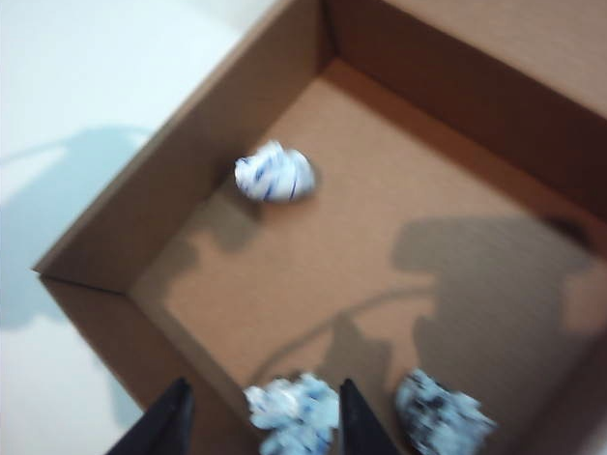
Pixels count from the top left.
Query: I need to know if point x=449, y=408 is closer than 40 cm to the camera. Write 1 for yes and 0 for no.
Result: 1
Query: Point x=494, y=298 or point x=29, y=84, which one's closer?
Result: point x=494, y=298
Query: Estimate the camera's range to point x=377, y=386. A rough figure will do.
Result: 21 cm
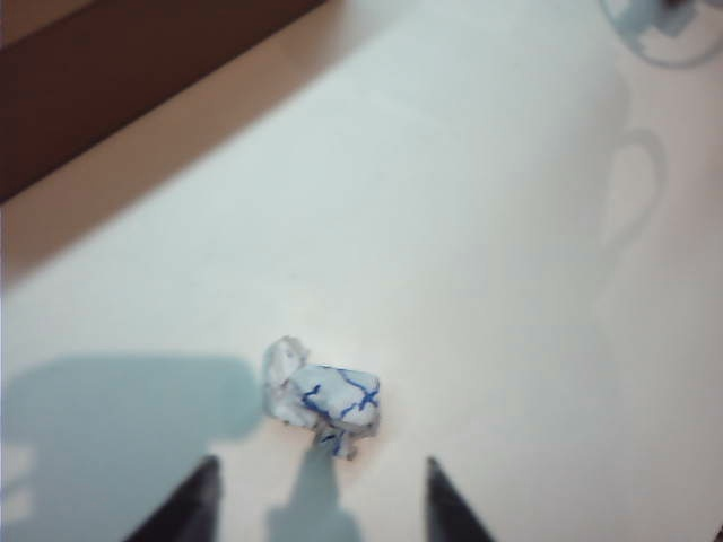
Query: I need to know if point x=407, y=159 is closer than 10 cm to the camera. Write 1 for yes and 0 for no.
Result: 0
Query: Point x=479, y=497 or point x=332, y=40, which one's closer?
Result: point x=479, y=497
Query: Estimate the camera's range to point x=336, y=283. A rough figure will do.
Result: 21 cm
